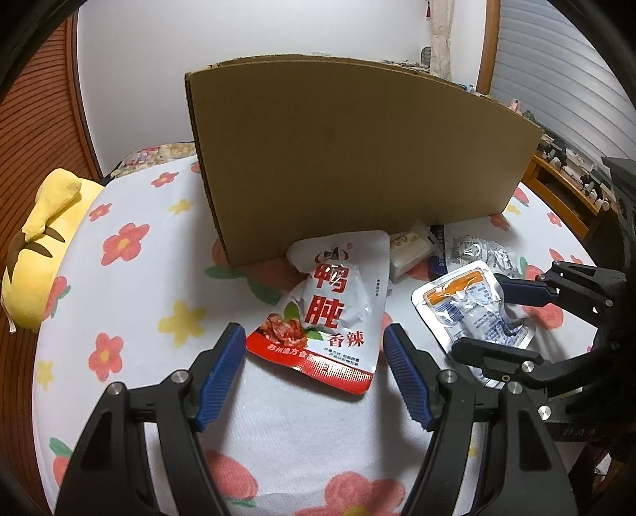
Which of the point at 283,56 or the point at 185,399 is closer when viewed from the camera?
the point at 185,399

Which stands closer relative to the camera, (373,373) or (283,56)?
(373,373)

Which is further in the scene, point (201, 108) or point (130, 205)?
point (130, 205)

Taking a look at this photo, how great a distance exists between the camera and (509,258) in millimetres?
152

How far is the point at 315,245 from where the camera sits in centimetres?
15.1

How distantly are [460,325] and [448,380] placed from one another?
7.5 cm

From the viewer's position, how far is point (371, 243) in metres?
0.149

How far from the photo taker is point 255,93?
0.080 meters

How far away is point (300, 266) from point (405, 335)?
7.5 centimetres

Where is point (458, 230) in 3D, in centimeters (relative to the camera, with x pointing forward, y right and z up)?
(19.9, 13.2, 3.1)

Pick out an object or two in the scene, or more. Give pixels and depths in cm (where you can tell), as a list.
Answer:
- cardboard box [350, 158]: 12.1 cm
- yellow plush toy [40, 238]

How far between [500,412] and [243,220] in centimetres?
15.0

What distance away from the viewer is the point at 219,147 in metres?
0.094

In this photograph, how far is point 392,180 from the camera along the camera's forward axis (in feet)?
0.464

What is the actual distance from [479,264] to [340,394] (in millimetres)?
133

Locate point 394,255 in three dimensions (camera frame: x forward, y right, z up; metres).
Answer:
(0.154, 0.051, 0.005)

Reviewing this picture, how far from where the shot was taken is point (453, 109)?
0.351ft

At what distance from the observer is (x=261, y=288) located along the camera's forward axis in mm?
149
